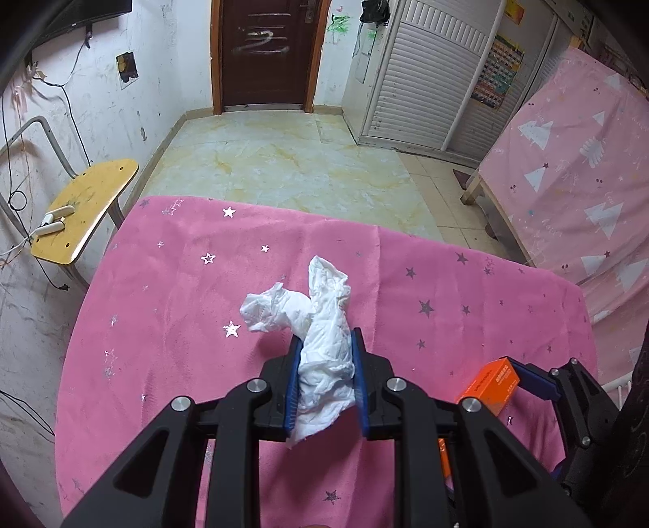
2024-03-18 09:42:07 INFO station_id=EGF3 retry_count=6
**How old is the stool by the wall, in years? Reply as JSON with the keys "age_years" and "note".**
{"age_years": null, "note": "I can't tell the stool's age from a photo."}

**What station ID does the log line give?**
EGF3

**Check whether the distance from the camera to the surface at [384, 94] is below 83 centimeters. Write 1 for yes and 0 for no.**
0

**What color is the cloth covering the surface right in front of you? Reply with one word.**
Pink

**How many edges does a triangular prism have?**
Nine edges

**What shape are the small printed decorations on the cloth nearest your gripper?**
They are mostly five-pointed stars.

